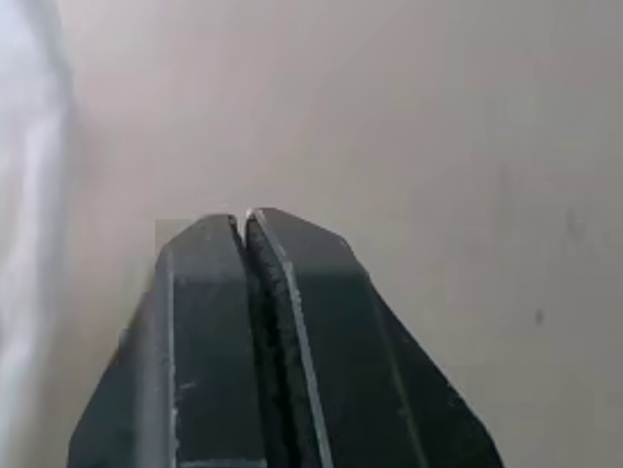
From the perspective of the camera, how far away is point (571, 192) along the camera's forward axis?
0.613 feet

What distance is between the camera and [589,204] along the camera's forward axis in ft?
0.606

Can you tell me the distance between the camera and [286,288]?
7.5 cm

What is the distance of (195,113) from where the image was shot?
0.210m

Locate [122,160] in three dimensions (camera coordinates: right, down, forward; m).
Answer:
(-0.042, -0.016, 0.196)

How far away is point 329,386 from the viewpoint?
0.219ft

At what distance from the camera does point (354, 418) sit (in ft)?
0.213

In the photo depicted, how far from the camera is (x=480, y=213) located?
184 millimetres

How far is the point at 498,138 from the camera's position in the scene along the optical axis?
0.656ft

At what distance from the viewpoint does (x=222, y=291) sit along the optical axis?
0.073 metres
